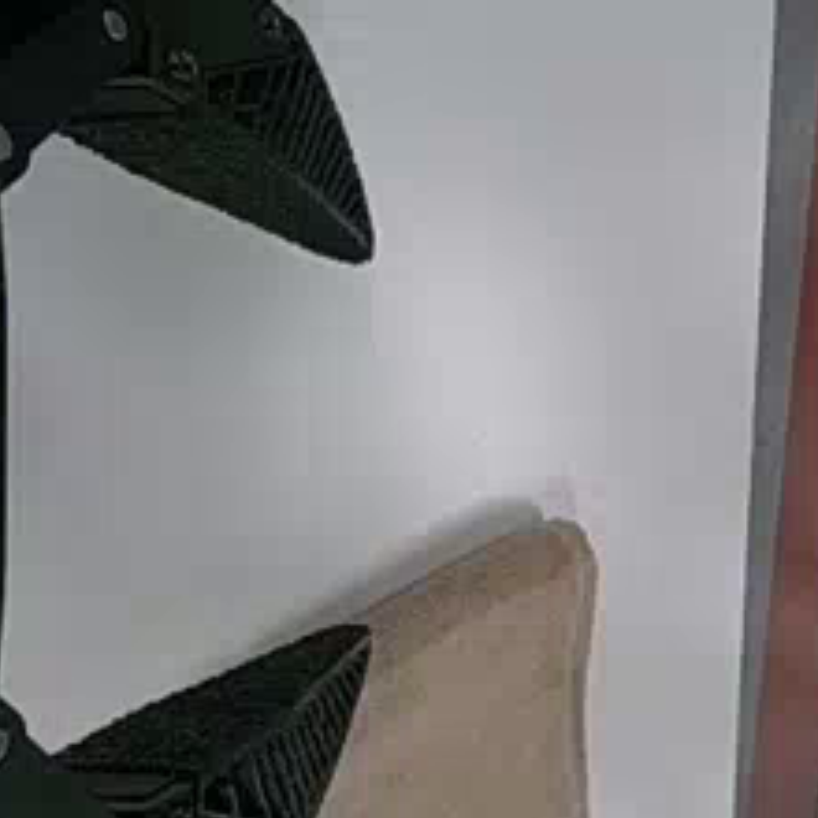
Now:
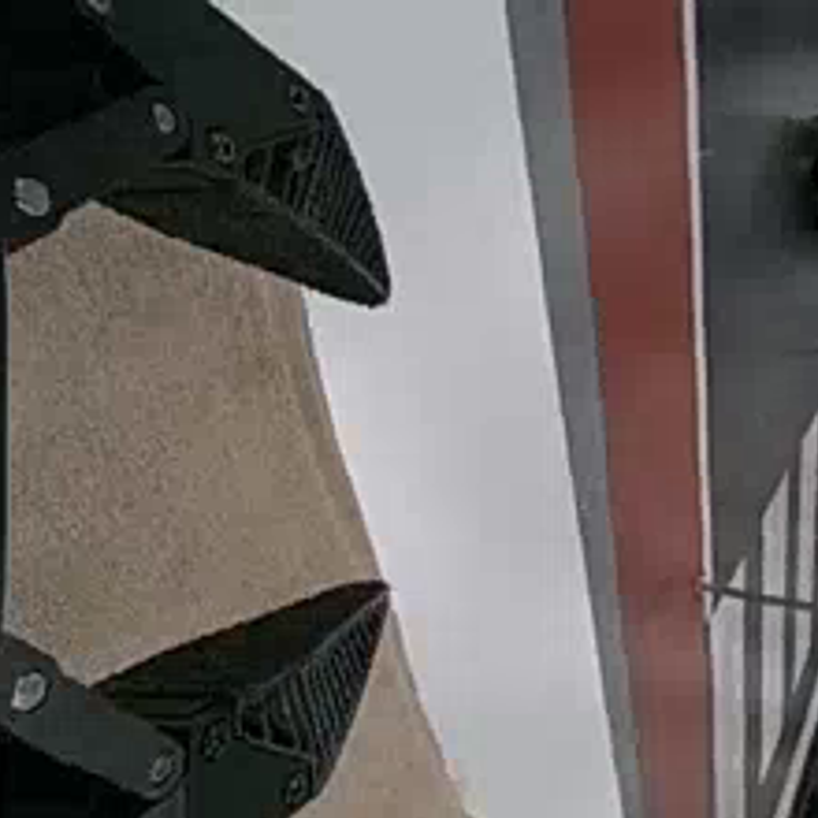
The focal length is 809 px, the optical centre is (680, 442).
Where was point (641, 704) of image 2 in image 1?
[772, 674]
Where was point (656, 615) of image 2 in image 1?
[804, 591]
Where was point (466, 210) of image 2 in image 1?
[698, 226]
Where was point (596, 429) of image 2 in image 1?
[782, 401]
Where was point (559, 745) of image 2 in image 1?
[687, 735]
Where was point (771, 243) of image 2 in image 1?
out of view
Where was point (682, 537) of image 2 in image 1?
out of view
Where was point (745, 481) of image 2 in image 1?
out of view
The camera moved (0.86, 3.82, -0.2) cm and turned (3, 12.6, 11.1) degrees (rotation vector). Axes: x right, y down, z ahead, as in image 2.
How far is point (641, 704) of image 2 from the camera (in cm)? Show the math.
Match in image 1: (772, 674)
Lens distortion: small
With the camera's turn undone = (772, 674) rotated by (-3, -12.6, -11.1) degrees = (642, 714)
Shift in y = 714 - 704 = 10 px
Pixels from centre = 714 - 442 = 272 px
Depth = (focal length · move down - pixels from centre · move ahead) / shift = (809 · 3.82 - 272 · (-0.2)) / 10 = (3090.38 - (-54.4)) / 10 = 3144.78 / 10 = 314.5 cm
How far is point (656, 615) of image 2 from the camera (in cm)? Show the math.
Match in image 1: (804, 591)
Lens distortion: small
With the camera's turn undone = (804, 591) rotated by (-3, -12.6, -11.1) degrees = (657, 623)
Shift in y = 623 - 615 = 8 px, too small to triangulate
Depth by eye ≈ 319.3 cm
